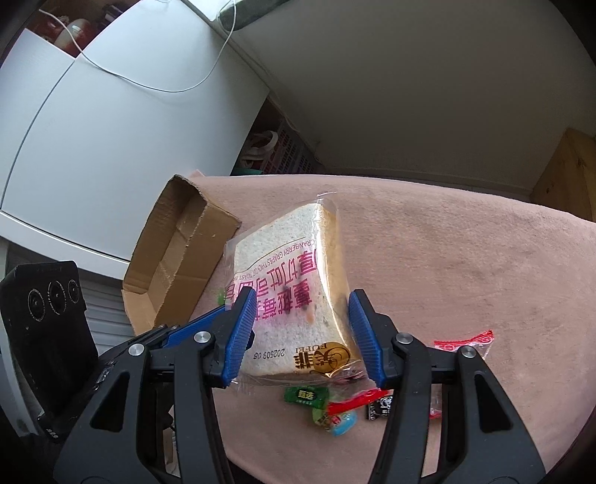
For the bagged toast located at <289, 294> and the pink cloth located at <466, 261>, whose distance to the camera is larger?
pink cloth
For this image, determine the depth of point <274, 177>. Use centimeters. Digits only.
32.3
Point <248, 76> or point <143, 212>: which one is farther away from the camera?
point <248, 76>
